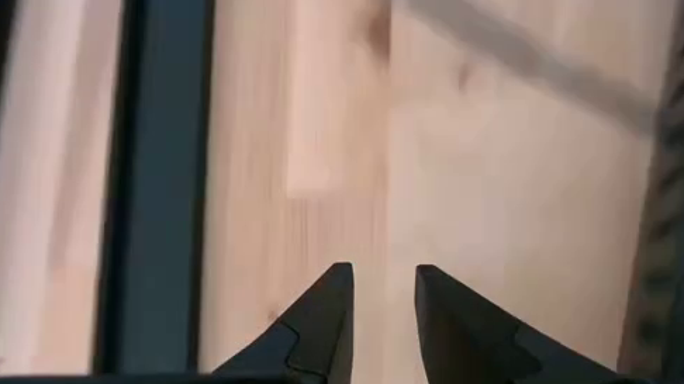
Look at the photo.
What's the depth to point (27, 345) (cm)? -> Approximately 23 cm
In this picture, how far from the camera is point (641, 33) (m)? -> Approximately 0.16 m
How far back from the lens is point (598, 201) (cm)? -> Approximately 16 cm
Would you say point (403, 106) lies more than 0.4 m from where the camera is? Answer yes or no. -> No
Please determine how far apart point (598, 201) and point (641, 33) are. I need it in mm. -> Approximately 64 mm
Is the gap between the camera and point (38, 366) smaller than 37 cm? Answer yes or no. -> Yes
